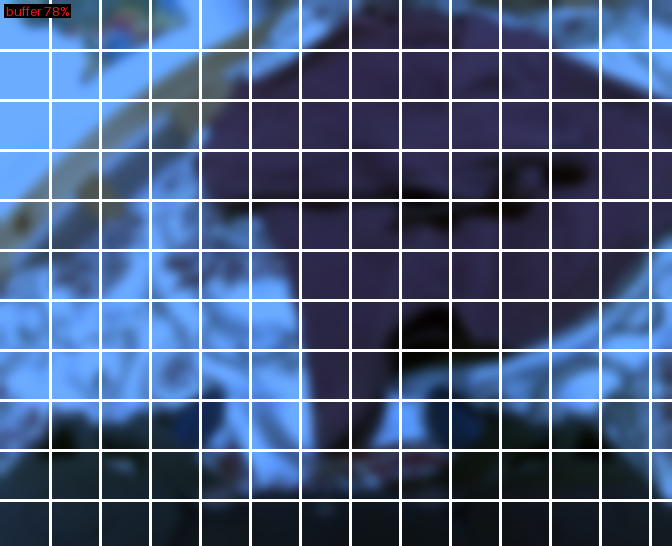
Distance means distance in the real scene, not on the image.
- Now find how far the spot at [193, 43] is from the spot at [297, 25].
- I'd say 225 mm.
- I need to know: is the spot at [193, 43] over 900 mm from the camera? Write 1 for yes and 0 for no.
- 0
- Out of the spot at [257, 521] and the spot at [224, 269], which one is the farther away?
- Probably the spot at [224, 269].
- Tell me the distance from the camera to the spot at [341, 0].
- 463 mm from the camera.
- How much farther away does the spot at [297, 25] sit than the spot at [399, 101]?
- Estimated 126 mm.
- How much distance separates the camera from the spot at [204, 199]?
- Estimated at 386 mm.
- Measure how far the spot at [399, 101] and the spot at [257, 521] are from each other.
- It's about 372 mm.
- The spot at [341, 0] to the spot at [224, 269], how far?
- It's about 470 mm.
